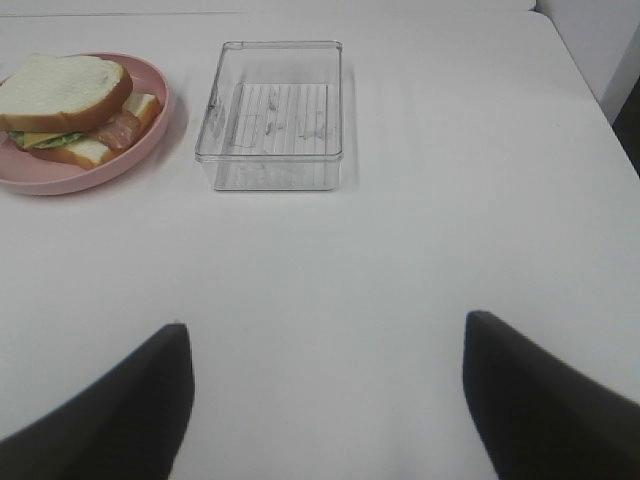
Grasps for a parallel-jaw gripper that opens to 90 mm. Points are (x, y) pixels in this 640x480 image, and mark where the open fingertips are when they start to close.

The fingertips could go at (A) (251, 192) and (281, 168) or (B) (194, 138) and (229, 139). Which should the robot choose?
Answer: B

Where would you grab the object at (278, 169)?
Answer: [[199, 109], [236, 132]]

